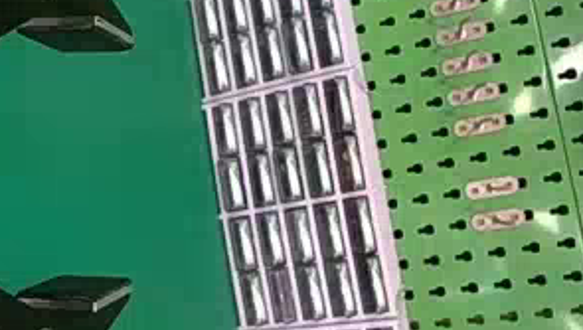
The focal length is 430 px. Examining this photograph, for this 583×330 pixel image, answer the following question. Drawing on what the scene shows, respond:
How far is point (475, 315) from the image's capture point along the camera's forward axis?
649 millimetres

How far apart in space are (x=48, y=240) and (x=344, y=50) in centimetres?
40.5

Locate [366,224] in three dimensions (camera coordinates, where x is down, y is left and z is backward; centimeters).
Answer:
(7.9, -10.0, -56.2)

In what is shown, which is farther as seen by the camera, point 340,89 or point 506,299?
point 506,299

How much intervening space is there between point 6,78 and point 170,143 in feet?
0.707

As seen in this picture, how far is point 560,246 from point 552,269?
0.124 ft

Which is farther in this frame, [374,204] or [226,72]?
[226,72]

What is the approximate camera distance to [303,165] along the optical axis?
578 millimetres

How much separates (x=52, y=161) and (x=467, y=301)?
0.596 m

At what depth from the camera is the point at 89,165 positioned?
16.22 inches

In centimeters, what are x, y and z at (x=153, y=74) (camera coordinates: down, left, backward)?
(-11.2, 16.9, -53.6)

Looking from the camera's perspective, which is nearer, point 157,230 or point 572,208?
point 157,230

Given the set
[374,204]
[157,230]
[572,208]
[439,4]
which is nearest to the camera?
[157,230]

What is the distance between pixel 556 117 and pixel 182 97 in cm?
55.0

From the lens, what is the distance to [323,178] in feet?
1.891

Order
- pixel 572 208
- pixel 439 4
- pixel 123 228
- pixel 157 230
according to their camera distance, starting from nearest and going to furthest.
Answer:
pixel 123 228 → pixel 157 230 → pixel 572 208 → pixel 439 4

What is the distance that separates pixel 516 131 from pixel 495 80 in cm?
8.7

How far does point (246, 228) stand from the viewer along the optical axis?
0.610 metres

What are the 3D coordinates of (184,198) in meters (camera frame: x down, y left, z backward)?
(0.043, 0.134, -0.552)

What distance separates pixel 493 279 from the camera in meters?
0.642

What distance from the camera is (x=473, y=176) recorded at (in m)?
0.655

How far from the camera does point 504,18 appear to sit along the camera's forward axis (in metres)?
0.645

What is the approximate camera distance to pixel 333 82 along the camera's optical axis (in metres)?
0.577
